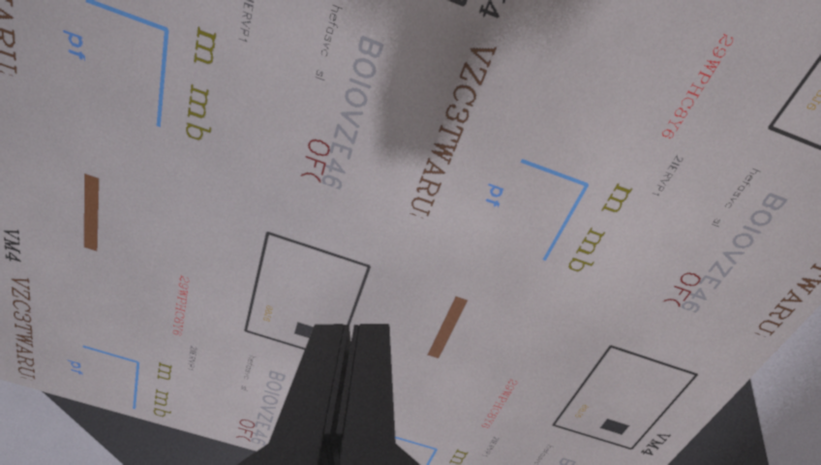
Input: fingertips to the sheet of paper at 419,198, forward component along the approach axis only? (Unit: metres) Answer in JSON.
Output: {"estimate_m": 0.040}
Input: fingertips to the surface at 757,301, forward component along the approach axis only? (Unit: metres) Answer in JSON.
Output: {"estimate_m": 0.032}
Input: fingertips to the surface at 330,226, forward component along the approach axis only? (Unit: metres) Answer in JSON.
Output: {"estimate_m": 0.041}
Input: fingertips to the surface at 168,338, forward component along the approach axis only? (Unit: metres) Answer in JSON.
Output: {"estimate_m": 0.042}
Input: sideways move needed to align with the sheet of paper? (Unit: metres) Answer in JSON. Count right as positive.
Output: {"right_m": 0.015}
